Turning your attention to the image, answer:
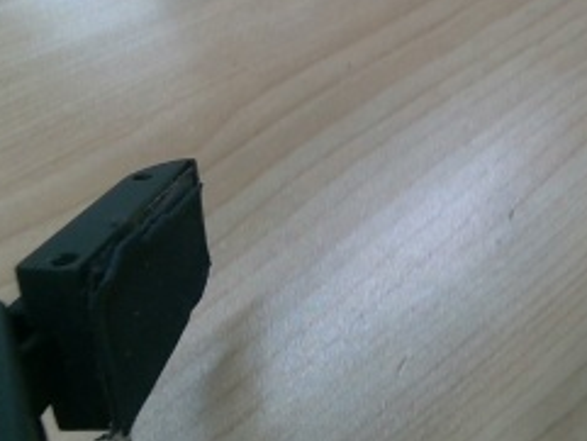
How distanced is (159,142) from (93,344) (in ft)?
0.297

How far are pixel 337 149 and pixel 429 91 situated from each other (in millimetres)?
36

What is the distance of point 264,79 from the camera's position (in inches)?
6.47

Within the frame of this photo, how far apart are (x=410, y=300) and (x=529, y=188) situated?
4.8cm

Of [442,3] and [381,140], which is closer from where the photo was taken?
[381,140]

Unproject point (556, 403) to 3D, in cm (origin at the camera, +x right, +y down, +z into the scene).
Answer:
(5.8, 4.1, 11.1)

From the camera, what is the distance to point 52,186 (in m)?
0.151

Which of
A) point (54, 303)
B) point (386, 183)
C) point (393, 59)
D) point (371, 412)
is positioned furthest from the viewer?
point (393, 59)

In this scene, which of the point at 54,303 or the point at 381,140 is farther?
the point at 381,140

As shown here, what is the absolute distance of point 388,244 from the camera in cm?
13.4

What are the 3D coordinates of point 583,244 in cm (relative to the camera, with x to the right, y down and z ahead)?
(7.6, 0.7, 12.8)

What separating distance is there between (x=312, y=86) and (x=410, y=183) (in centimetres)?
4.5

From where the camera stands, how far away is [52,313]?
0.073 m

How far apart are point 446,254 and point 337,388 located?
0.139ft

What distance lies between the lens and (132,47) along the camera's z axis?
0.175 metres

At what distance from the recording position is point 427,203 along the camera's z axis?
0.454 feet

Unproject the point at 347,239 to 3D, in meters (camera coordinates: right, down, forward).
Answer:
(0.014, 0.005, 0.136)

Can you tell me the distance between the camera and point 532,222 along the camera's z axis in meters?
0.133

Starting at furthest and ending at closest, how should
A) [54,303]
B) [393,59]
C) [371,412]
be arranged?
[393,59] → [371,412] → [54,303]

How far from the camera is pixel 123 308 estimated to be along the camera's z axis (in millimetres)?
78

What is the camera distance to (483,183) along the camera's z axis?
0.459 ft

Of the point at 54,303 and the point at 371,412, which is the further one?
the point at 371,412
